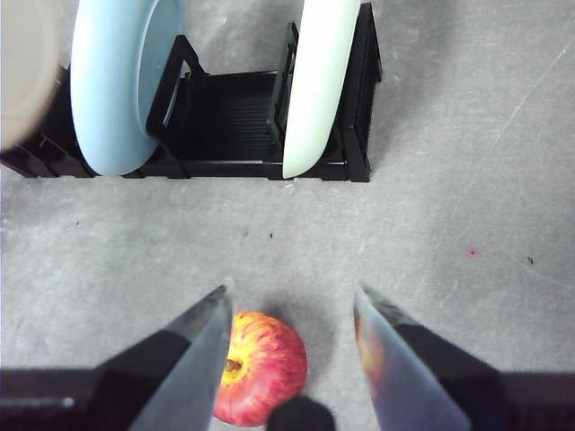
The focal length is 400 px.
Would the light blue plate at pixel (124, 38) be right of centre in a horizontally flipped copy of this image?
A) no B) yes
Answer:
B
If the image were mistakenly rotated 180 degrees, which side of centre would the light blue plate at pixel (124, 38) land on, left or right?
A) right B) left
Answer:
A
